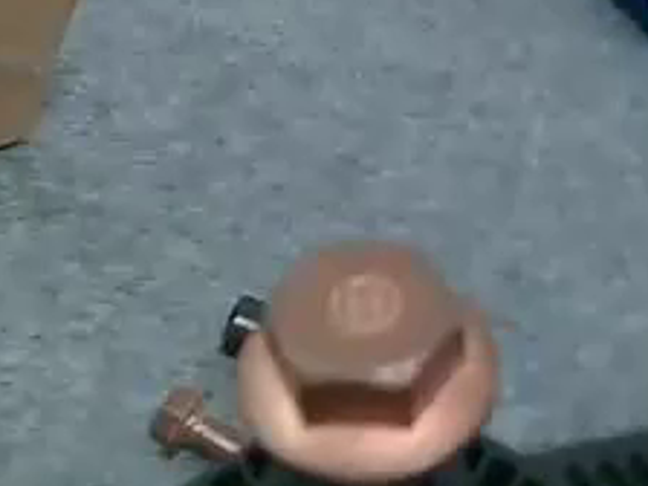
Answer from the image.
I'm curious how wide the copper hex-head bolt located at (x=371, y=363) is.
20 mm
